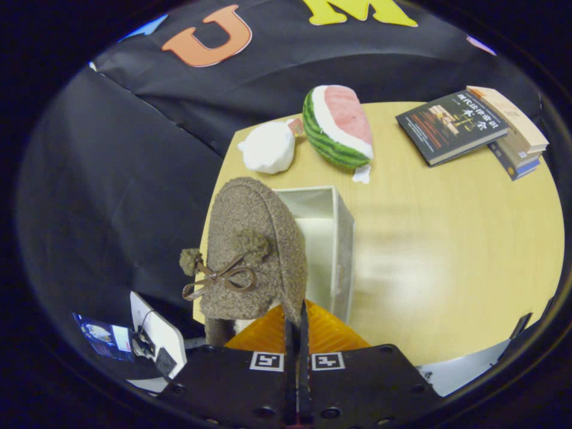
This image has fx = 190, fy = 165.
[INFO] the wooden table seen at (451, 238) z-depth: 26.8 cm
[INFO] the spot at (309, 121) depth (from camera): 38.1 cm
[INFO] the spot at (292, 86) depth: 54.9 cm
[INFO] closer: the spot at (232, 115) or the spot at (326, 162): the spot at (326, 162)
[INFO] camera depth of the spot at (377, 300): 30.3 cm
[INFO] the spot at (336, 152) distance from lens: 37.1 cm
[INFO] lens-to-spot at (330, 82) distance: 50.6 cm
[INFO] 3D distance between the wooden table seen at (451, 238) and the spot at (292, 86): 72.7 cm
